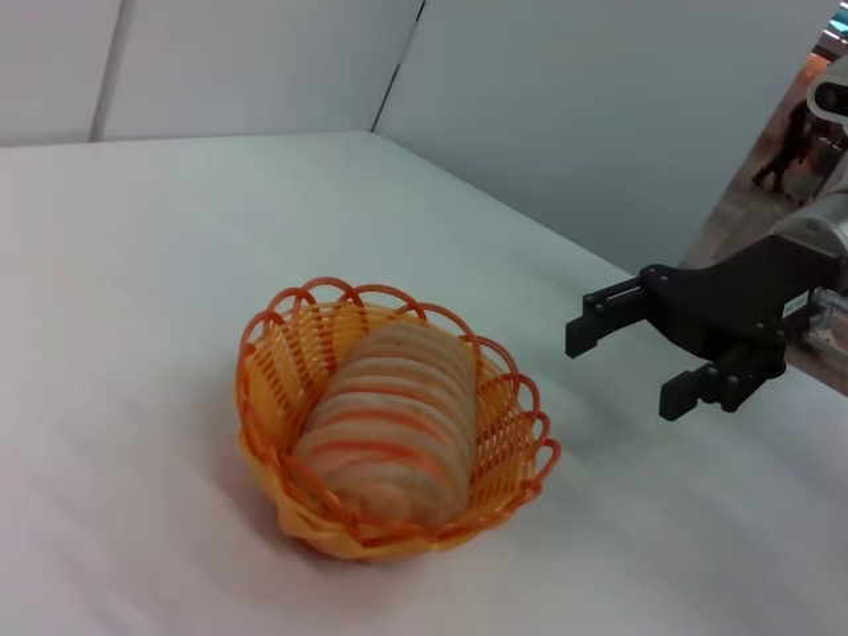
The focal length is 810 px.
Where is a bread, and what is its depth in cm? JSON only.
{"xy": [387, 440], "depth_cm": 29.1}
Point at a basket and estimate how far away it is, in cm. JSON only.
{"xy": [293, 347], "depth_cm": 35.4}
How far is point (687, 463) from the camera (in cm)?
50.2
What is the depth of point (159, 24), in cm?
54.1
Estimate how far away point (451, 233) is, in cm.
70.3
